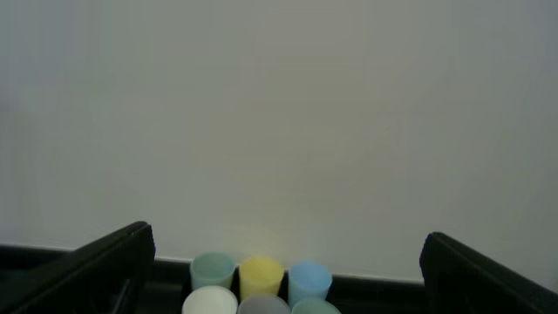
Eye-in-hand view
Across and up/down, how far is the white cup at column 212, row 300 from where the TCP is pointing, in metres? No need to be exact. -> 0.10 m to the left, 0.30 m down.
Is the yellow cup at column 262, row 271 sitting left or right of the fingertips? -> Left.
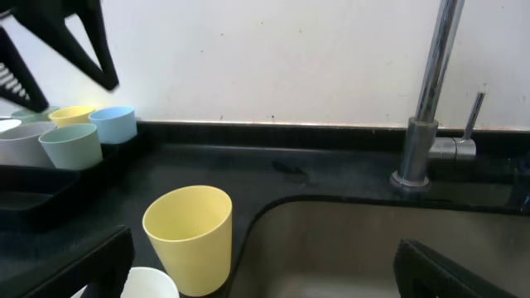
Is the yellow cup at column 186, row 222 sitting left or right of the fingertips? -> Left.
